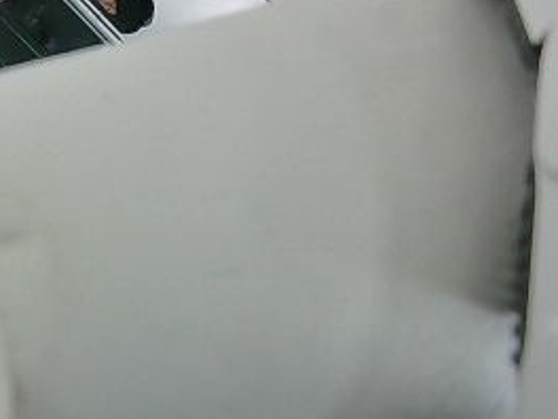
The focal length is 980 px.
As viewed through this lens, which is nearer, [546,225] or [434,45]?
[546,225]

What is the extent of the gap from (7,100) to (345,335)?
47 mm

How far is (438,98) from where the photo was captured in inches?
4.61

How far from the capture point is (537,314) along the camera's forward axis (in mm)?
99

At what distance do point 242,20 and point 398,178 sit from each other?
0.090ft

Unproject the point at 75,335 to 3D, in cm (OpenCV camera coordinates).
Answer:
(-2.2, 1.3, 10.3)

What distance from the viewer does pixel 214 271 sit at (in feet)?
0.350

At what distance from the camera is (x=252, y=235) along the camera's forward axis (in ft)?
0.355

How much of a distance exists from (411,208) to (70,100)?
1.62 inches

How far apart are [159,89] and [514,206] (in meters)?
0.044

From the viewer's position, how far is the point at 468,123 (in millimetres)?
117

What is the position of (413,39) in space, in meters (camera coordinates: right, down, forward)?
(0.016, -0.021, 0.120)

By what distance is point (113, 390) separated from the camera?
10.5cm

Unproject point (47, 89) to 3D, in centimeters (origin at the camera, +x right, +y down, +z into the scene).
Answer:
(-2.7, -1.4, 11.4)

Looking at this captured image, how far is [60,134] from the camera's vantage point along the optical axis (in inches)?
4.31

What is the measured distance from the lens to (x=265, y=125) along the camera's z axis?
0.368 ft

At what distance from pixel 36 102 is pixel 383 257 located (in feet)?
0.143

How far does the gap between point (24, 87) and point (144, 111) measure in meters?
0.015

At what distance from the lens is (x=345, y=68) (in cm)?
11.7
